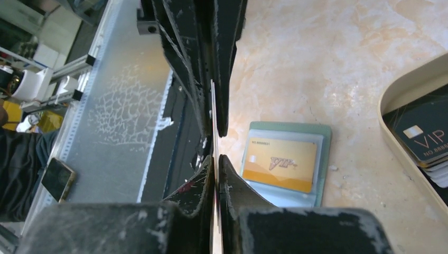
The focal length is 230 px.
(1) From the tips of the fingers, how far forward along the approach axis is the gold card seen at (279, 163)?
Solution: Approx. 6.0 centimetres.
(2) Which side would I find the gold card seen at (279, 163) on relative to my fingers, left or right?
Solution: right
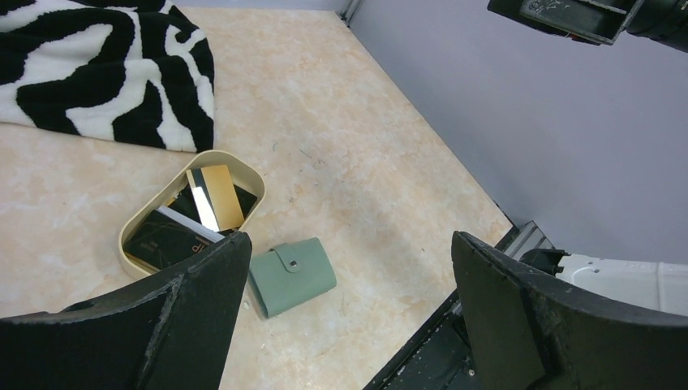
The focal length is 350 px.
(3) From the tips of the fingers, how far forward along the approach axis is the card holder seen at (292, 276)?
Solution: Approx. 12.8 centimetres.
(4) Which side would I find the card holder seen at (292, 276) on relative to my fingers, left or right?
Solution: left
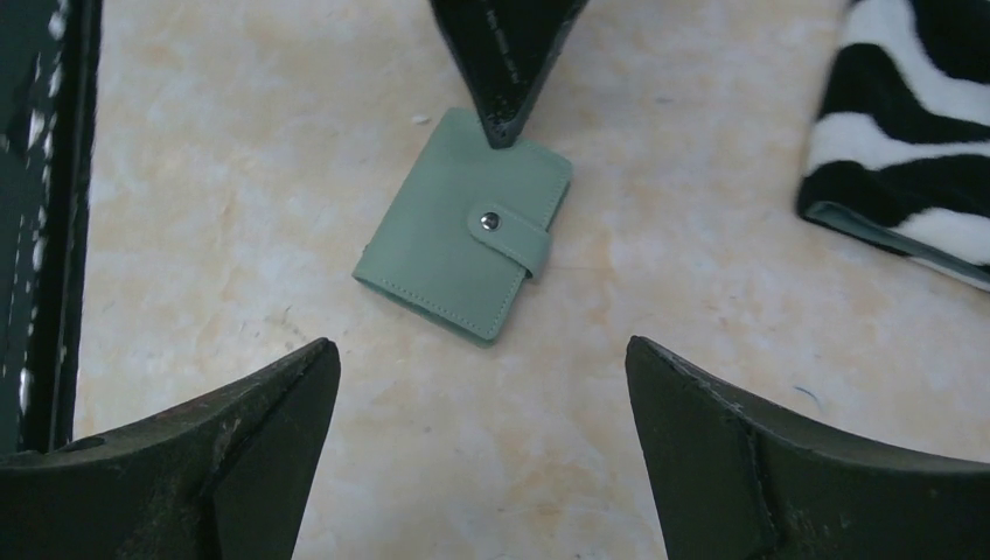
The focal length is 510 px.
(5) From the tips of the fingers, how far forward along the approach axis is the card holder seen at (459, 245)?
Solution: Approx. 9.4 centimetres.
(6) Which side would I find the card holder seen at (459, 245) on relative to my fingers, left or right?
Solution: left
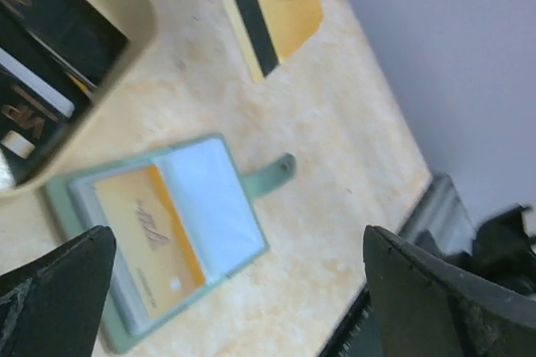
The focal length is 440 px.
(7) From the tips of the fingers, how far forward along the approach axis is the gold card seen at (133, 194)?
Solution: Approx. 8.5 centimetres.
(8) Which side would I find the gold card seen at (133, 194) on relative to my fingers, left or right?
Solution: left
